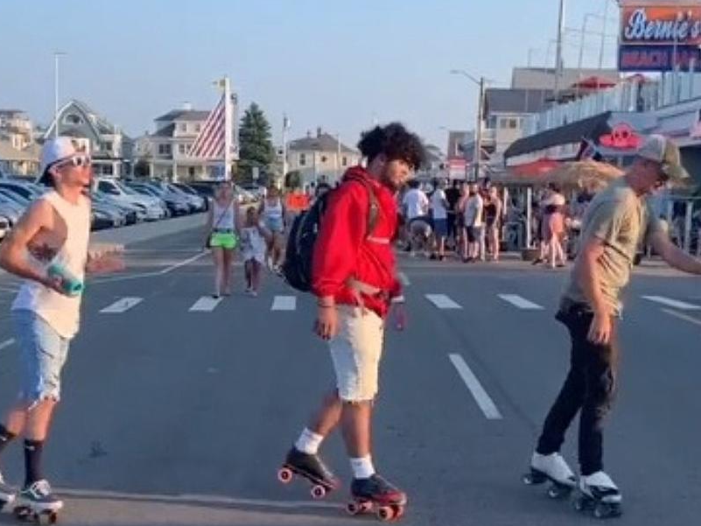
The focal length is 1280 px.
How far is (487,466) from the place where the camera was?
25.9ft

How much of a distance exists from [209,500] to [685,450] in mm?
3323

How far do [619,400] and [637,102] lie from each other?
36139mm

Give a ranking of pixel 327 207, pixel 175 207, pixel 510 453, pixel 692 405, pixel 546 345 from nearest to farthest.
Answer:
1. pixel 327 207
2. pixel 510 453
3. pixel 692 405
4. pixel 546 345
5. pixel 175 207

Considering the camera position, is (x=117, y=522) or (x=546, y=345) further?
(x=546, y=345)

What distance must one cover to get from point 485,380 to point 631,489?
13.6 ft

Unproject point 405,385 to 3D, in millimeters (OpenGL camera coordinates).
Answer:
(478, -1064, -11154)

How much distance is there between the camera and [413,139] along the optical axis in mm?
6588

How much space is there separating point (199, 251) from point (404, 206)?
8192mm

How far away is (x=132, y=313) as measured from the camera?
1767cm

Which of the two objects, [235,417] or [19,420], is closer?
[19,420]

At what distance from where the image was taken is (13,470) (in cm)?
756

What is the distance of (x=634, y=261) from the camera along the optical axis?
6.88 m

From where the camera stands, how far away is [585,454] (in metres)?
6.75

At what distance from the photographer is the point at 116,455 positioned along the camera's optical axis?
8.10 meters

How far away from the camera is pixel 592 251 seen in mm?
6619

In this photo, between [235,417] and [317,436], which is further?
[235,417]

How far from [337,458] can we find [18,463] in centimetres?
195

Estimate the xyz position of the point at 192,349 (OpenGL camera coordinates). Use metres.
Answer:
(-1.67, -0.92, -13.54)

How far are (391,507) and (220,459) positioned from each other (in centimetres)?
178

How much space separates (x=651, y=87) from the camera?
44.3 metres

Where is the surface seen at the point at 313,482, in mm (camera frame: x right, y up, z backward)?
(-199, -1187, -6942)

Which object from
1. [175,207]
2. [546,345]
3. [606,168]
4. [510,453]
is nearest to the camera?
[510,453]
